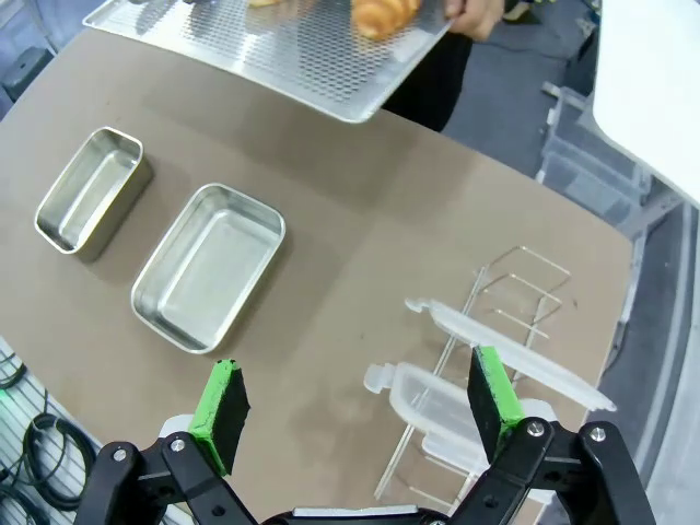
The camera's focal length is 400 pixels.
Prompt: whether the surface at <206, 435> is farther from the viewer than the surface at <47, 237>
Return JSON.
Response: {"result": false}

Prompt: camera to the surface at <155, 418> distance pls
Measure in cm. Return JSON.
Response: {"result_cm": 42.3}

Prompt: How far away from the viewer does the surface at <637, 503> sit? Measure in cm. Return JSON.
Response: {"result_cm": 5.8}

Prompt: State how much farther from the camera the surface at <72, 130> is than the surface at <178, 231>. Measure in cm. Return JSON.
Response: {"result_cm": 10.6}

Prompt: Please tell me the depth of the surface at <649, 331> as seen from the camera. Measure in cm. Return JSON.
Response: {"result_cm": 132.6}

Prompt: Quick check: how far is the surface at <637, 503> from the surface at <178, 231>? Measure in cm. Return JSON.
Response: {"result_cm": 48.6}

